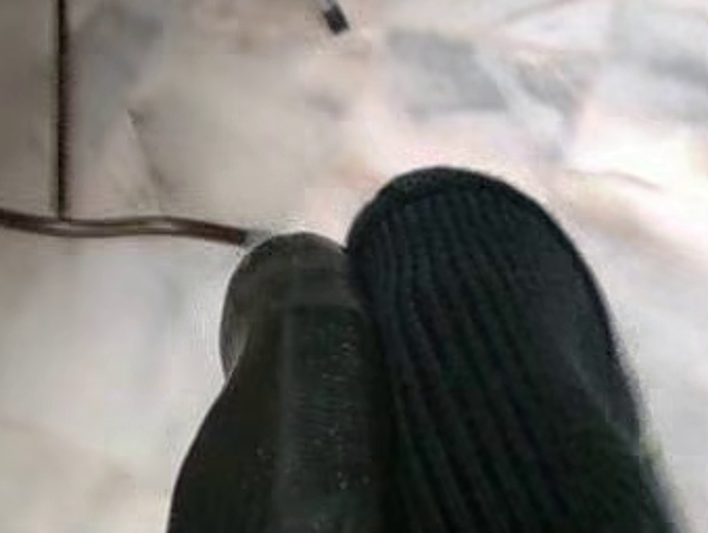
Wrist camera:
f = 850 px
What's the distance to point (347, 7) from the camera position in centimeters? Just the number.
104.4
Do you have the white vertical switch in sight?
No
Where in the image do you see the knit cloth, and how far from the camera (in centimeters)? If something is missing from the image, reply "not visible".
(496, 410), 6.2 centimetres
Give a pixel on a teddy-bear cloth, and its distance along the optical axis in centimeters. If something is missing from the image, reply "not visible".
not visible
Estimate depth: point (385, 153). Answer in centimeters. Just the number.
93.2
